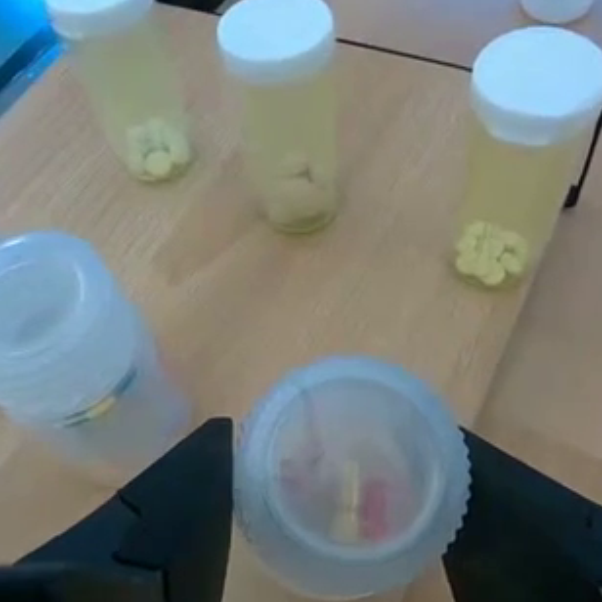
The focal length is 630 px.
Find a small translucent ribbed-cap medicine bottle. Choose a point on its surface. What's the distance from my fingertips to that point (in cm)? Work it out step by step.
Where the fingertips would meet: at (342, 457), depth ≈ 11.0 cm
Small translucent ribbed-cap medicine bottle: at (49, 343), depth ≈ 11.1 cm
Forward = object depth − fingertip depth = 11.1 − 11.0 = 0.1 cm
Right of the fingertips ≈ -5.1 cm
Down from the fingertips ≈ -2.0 cm
Distance = √(forward² + right² + down²) = √(0.1² + (-5.1)² + (-2.0)²) = 5.5 cm
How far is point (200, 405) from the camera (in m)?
0.166
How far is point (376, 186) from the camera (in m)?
0.196
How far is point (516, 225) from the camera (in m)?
0.162
